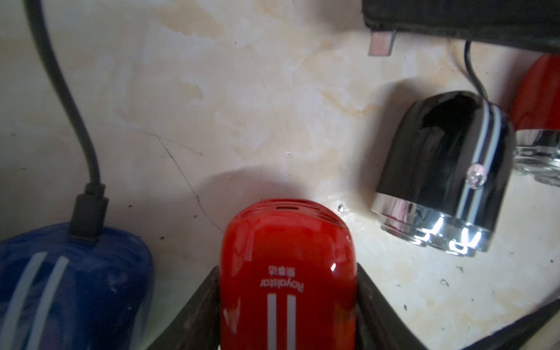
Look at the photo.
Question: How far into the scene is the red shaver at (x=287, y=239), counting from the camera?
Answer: 6.9 cm.

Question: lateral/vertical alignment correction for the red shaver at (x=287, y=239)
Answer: Right: 0.2 cm, up: 3.6 cm.

